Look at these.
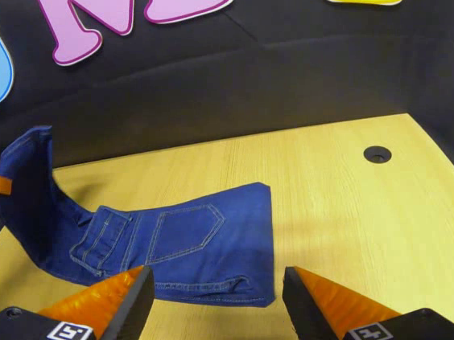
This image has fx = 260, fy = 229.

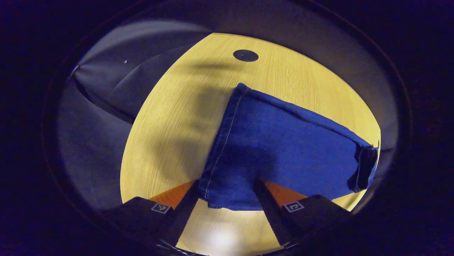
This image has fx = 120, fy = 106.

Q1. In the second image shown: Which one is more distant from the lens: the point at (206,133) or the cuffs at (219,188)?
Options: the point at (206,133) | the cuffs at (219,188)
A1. the point at (206,133)

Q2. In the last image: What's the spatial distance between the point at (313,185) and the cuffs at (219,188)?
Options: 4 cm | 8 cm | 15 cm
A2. 15 cm

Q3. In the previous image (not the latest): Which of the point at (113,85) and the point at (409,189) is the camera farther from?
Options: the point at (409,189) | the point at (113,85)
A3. the point at (113,85)

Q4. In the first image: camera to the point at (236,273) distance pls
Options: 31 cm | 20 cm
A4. 31 cm

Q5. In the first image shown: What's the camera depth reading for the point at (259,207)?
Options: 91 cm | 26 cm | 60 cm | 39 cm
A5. 39 cm

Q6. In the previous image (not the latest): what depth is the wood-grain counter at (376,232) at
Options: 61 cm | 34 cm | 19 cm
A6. 34 cm

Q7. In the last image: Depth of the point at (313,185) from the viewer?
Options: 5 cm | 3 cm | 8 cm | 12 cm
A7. 12 cm

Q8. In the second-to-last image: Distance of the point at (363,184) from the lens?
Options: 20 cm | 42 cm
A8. 42 cm

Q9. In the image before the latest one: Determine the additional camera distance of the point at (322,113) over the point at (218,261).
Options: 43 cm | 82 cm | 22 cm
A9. 22 cm

